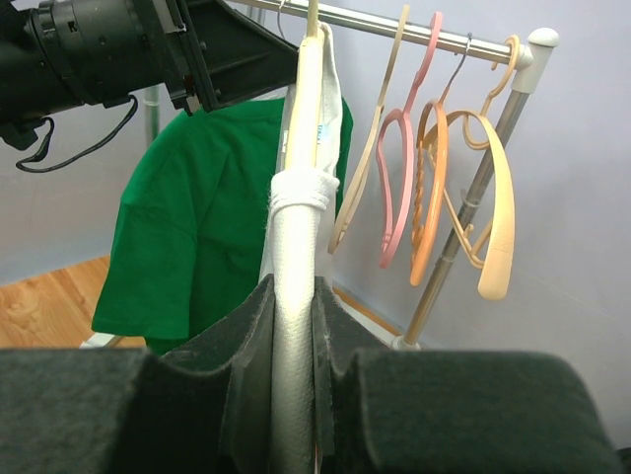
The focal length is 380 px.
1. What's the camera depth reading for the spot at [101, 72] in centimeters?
About 22.6 centimeters
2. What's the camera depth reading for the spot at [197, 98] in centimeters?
About 24.3 centimeters
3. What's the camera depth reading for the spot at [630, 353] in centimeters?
About 57.1 centimeters
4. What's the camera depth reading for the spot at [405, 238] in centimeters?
About 77.2 centimeters
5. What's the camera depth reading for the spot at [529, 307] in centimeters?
About 65.2 centimeters
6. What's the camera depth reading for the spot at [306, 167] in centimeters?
About 13.5 centimeters
